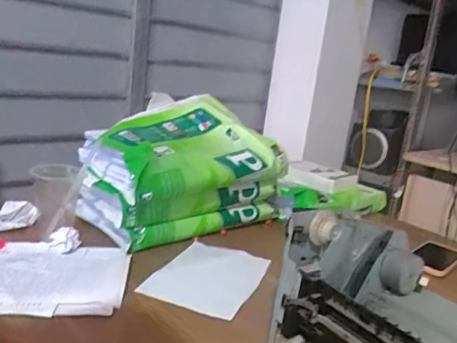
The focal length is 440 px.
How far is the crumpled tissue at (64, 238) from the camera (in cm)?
71.3
